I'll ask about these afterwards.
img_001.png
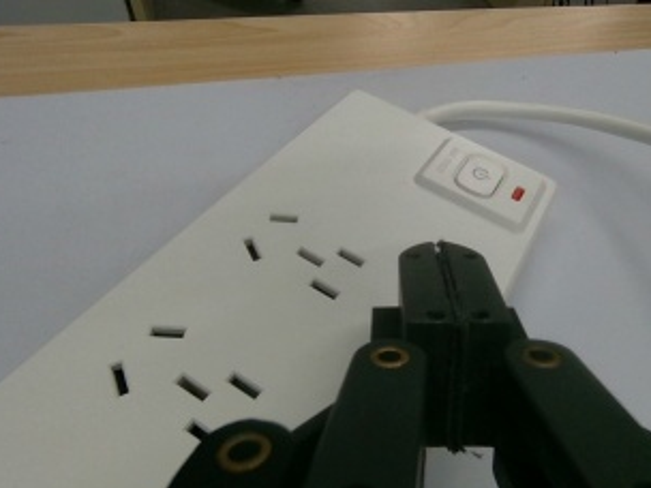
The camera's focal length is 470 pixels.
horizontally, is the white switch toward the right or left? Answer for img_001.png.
Right
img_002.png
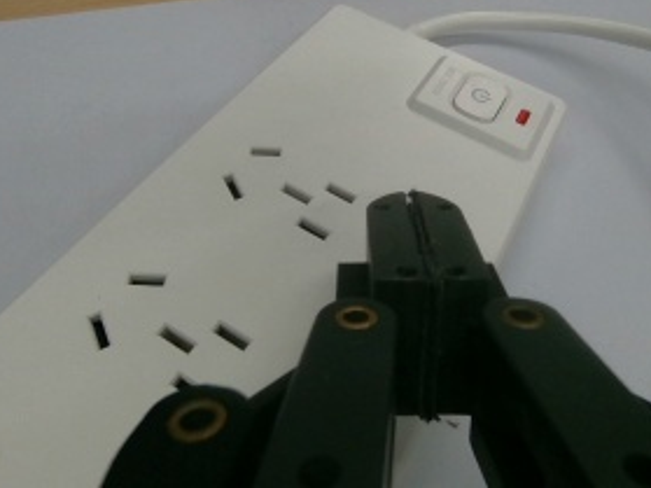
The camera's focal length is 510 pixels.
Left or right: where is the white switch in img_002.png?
Right
